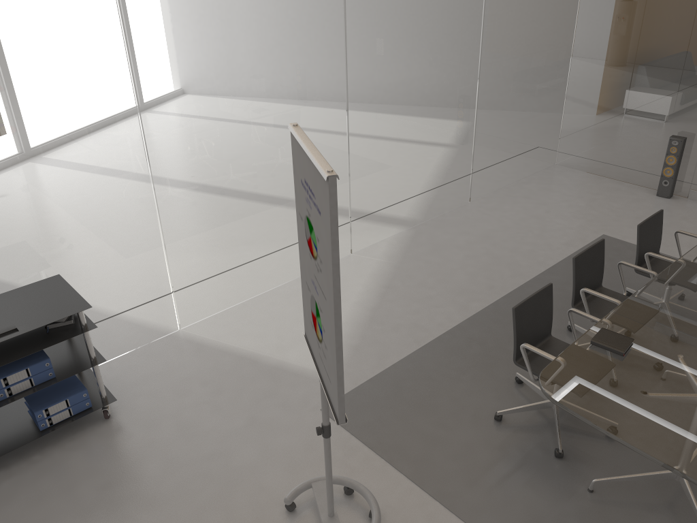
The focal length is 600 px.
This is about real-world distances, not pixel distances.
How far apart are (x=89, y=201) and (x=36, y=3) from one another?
1225 mm

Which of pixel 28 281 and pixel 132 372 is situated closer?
pixel 28 281

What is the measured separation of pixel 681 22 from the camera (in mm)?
6462

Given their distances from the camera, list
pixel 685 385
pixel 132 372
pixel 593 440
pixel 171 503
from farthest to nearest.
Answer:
1. pixel 132 372
2. pixel 593 440
3. pixel 171 503
4. pixel 685 385

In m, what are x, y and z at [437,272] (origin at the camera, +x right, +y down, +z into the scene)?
(0.83, 0.10, 5.63)

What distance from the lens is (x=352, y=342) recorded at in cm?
468

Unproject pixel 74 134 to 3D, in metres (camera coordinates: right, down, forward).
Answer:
(-1.74, -0.80, 3.83)

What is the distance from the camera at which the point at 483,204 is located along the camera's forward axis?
276 inches

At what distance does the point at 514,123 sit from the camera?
282 inches

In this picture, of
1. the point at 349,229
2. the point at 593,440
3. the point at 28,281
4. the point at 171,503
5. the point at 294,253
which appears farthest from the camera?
the point at 349,229

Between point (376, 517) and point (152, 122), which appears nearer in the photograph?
point (376, 517)

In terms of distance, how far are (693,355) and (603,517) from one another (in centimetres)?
100

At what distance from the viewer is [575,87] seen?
7.58m

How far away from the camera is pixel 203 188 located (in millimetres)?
4595

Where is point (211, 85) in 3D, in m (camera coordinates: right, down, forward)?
(-0.99, -1.27, 4.35)

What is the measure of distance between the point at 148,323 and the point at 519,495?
294 cm

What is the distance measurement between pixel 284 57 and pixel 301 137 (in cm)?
264

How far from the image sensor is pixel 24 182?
3.72 m

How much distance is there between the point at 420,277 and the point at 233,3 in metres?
2.77

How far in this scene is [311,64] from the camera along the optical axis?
4879 mm

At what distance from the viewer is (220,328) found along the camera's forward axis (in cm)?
489

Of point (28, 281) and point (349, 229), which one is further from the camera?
point (349, 229)

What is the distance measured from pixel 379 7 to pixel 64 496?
14.2ft
